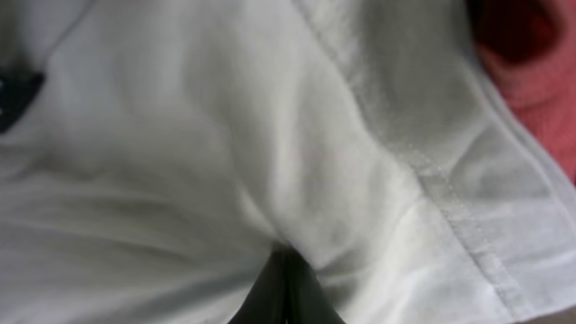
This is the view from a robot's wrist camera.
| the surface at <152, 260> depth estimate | 0.102 m |
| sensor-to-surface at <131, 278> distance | 0.102 m |
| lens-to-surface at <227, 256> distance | 0.102 m |
